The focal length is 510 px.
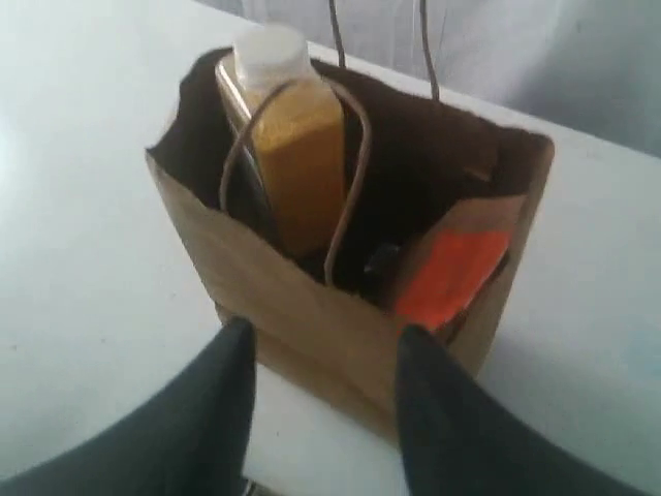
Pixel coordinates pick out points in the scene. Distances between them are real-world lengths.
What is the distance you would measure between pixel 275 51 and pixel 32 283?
439 millimetres

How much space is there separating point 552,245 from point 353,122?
11.95 inches

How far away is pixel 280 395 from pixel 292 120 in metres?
0.29

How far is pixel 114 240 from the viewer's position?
1.914 ft

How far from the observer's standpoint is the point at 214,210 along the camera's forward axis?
0.27 metres

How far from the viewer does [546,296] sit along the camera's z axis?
1.671 ft

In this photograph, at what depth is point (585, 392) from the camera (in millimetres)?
450

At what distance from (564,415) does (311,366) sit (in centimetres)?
22.7

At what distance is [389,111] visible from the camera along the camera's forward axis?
33.2 centimetres

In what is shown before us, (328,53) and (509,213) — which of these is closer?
(509,213)

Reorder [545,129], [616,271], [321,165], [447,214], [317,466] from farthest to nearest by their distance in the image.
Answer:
[545,129], [616,271], [317,466], [447,214], [321,165]

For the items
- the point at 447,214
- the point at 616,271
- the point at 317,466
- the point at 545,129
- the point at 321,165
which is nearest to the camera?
the point at 321,165

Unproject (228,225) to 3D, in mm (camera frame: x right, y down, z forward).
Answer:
(-54, 0, 273)

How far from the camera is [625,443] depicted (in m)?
0.42

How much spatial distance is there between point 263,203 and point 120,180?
1.287 feet

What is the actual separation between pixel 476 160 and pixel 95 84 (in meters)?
0.63

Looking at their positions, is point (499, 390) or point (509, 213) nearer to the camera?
point (509, 213)

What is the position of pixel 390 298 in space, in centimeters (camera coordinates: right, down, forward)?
(4.1, 4.8, 34.1)

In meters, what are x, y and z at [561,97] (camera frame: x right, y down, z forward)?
(0.321, -0.178, 0.710)

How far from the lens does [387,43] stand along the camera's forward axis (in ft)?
2.64

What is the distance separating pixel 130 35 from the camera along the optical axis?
0.82 meters

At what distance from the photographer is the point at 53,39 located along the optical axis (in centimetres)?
82.8

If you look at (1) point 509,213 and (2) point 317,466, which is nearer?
(1) point 509,213
